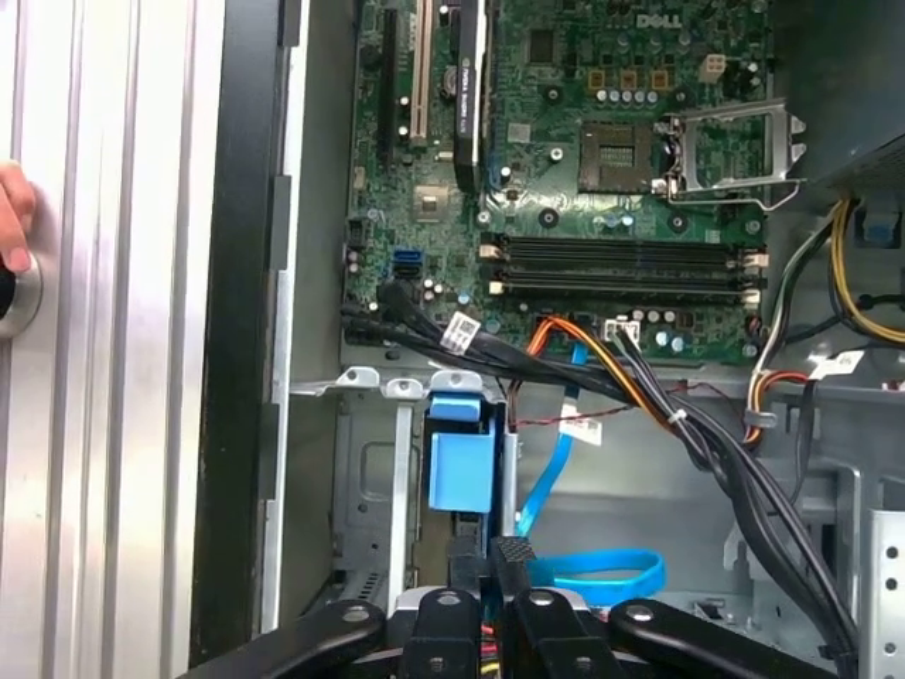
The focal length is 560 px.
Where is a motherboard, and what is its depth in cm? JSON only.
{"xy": [516, 154], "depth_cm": 33.4}
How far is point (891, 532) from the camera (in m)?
0.18
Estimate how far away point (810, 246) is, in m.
0.31
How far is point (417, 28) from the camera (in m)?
0.33
